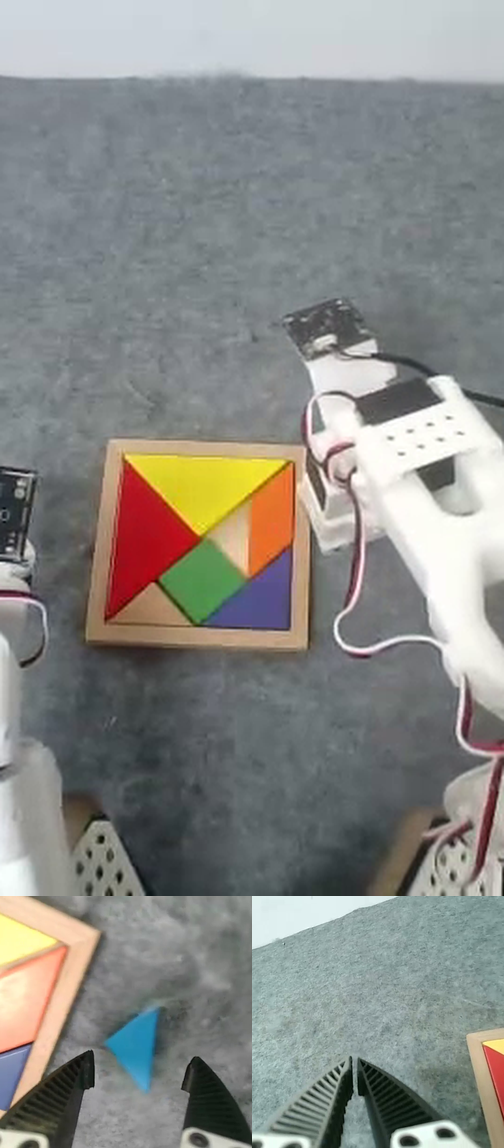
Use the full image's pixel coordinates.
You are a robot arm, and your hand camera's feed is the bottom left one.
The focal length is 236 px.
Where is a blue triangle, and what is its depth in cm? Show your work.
Location: (137, 1045)
Opposite edges: (106, 1039), (154, 1046)
Span in the image = √((154 − 106)² + (1046 − 1039)²) = 49 px
Physical span ≈ 2.4 cm
Distance from the camera = focal length × physical span ÷ span in the image = 236 × 2.4 ÷ 49 = 11.6 cm
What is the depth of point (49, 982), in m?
0.108
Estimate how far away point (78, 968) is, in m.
0.105
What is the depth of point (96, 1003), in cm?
12.1
